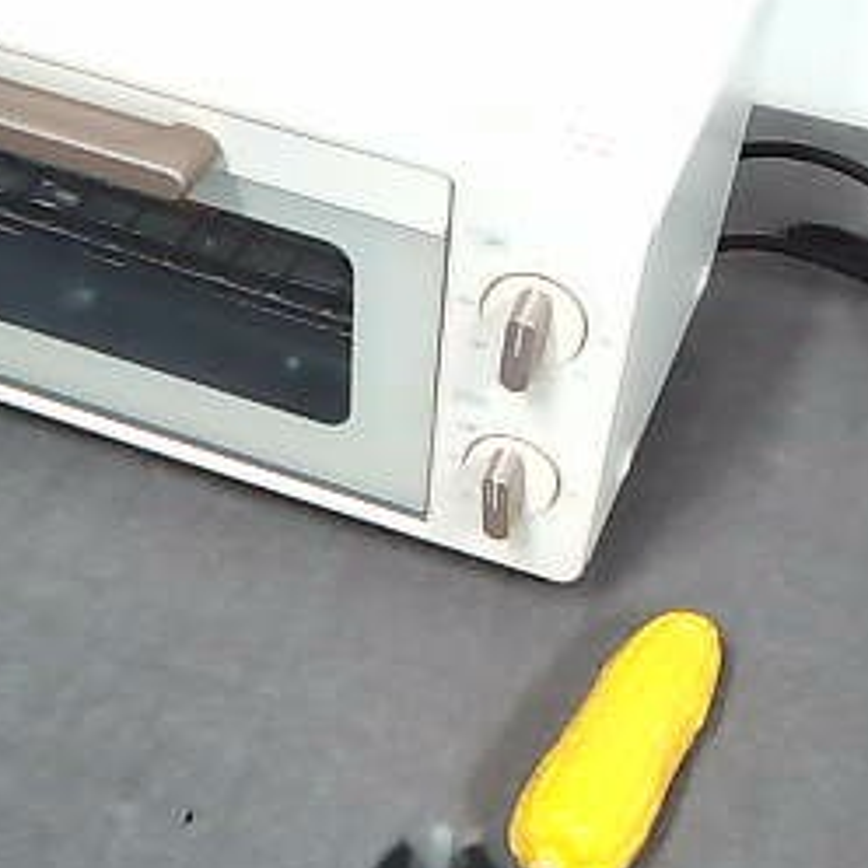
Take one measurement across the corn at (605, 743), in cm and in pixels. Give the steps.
Physical size ≈ 4.2 cm
Edge pixels: (568, 725), (675, 778)
Size in the image = √((675 − 568)² + (778 − 725)²) = 119 px
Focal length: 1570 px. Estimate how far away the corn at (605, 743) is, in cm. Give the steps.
Depth = focal length × physical size ÷ size in the image = 1570 × 4.2 ÷ 119 = 55.4 cm
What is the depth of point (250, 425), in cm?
61.6
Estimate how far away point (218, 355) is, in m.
0.594
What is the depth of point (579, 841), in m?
0.528
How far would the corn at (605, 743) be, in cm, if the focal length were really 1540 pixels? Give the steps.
Depth = focal length × physical size ÷ size in the image = 1540 × 4.2 ÷ 119 = 54.4 cm
